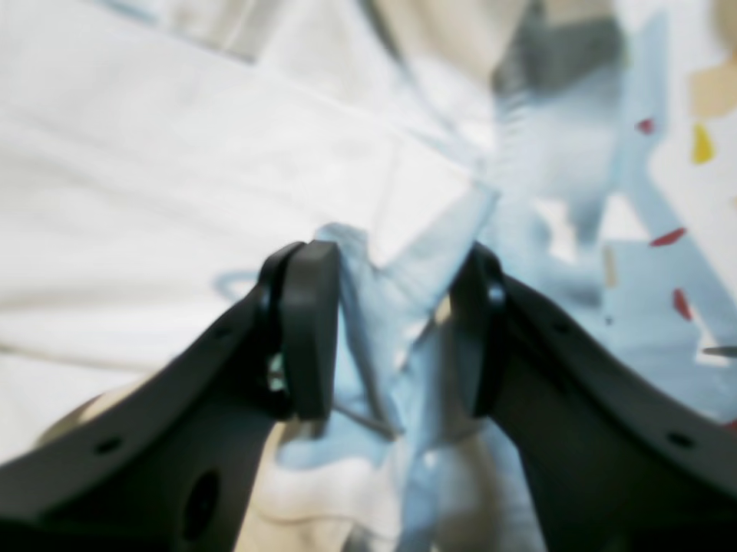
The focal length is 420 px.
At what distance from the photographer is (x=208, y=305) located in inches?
5.00

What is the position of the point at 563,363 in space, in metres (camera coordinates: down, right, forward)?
(0.015, 0.032, 0.068)

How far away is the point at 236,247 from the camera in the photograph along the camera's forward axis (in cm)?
12.4

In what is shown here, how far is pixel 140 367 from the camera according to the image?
0.13 m

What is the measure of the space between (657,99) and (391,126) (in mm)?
74

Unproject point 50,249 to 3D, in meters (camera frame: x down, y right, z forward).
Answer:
(-0.008, -0.098, 0.135)

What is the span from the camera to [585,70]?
0.12 metres

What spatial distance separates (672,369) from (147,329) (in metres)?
0.16

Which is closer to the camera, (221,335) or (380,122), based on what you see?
(221,335)

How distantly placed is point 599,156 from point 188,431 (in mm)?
119

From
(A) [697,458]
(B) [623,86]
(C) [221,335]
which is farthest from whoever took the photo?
(B) [623,86]

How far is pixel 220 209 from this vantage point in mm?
125

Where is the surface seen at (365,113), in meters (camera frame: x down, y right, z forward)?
(-0.044, -0.001, 0.116)

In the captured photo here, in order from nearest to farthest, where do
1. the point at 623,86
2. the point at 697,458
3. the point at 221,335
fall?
the point at 697,458 < the point at 221,335 < the point at 623,86

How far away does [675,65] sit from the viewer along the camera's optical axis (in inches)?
4.29

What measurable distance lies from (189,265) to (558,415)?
0.11 m

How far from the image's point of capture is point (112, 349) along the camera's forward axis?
0.13 meters

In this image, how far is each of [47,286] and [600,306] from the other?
0.544ft

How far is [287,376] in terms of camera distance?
0.295 ft

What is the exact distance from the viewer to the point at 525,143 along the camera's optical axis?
0.348 ft

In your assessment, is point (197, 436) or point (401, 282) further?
point (401, 282)

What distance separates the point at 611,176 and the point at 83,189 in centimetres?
15.8

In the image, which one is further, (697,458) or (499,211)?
(499,211)
